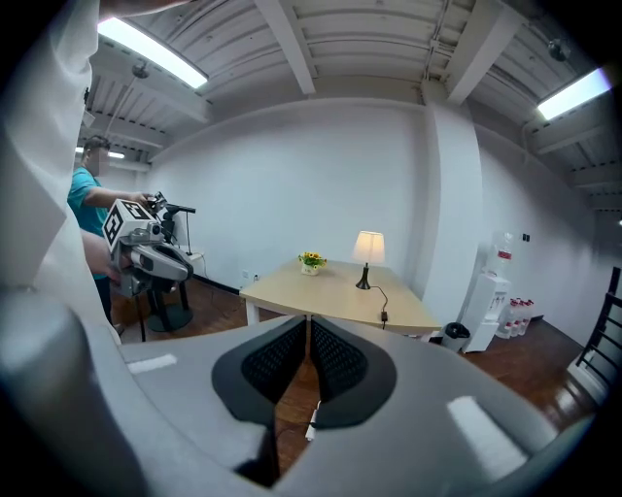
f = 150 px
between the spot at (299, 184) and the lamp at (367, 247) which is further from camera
spot at (299, 184)

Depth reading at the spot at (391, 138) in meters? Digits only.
1.22

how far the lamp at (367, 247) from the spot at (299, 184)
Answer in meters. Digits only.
1.10

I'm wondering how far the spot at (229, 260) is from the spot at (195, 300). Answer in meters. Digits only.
0.76

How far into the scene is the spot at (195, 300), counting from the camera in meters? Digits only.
1.68

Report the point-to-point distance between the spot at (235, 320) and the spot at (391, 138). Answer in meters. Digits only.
2.63

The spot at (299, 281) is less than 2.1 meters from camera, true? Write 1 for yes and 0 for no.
1

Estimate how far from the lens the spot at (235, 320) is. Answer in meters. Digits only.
1.46

